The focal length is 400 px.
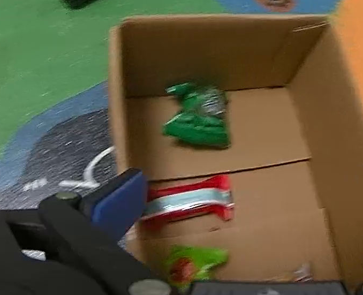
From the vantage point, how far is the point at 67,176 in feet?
1.016

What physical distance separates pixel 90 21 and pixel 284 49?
188 mm

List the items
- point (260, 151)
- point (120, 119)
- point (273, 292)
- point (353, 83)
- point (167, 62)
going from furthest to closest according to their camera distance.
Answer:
1. point (260, 151)
2. point (167, 62)
3. point (353, 83)
4. point (120, 119)
5. point (273, 292)

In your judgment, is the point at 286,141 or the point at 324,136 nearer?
the point at 324,136

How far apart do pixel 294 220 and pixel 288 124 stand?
8.4 centimetres

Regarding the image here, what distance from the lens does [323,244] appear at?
0.301m

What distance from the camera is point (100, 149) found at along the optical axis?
0.321 m

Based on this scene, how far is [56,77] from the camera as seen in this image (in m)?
0.339

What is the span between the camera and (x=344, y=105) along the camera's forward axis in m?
0.266

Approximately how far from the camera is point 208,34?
26.5 centimetres

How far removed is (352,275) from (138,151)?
191 millimetres

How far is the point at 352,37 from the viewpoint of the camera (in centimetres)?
39.4

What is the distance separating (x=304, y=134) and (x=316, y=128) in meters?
0.024

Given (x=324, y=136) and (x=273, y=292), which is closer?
(x=273, y=292)

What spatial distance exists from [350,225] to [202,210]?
0.360 feet

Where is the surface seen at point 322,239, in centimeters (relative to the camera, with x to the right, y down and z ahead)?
(10.9, 7.7, 30.3)

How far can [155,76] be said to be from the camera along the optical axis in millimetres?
302

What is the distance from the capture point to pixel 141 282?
7.0 cm

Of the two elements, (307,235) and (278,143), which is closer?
(307,235)

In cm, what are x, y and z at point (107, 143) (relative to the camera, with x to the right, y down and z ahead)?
(-6.1, -0.2, 32.4)

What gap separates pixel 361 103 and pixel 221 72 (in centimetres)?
11.4

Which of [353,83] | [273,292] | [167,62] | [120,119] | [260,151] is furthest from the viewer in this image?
[260,151]

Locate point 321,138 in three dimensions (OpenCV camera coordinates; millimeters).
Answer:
(111, -6, 304)
